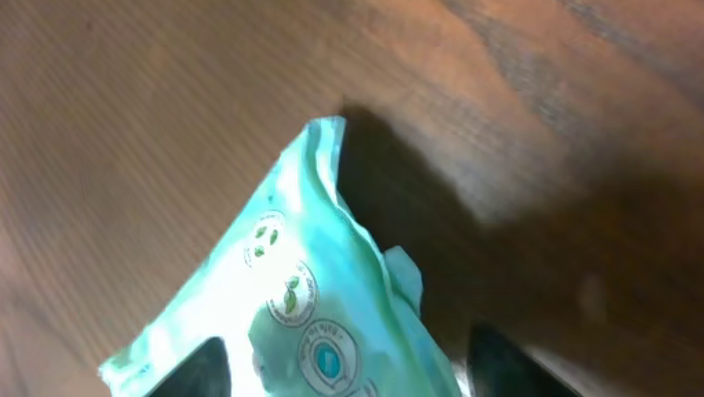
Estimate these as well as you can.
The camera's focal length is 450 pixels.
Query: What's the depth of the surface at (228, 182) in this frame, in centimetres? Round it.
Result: 14 cm.
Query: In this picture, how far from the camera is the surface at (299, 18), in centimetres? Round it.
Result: 12 cm.
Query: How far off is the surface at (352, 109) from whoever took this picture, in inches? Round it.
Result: 5 in.
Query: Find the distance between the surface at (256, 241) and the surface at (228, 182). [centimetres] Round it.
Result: 5 cm.
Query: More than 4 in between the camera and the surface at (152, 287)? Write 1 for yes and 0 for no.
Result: 1
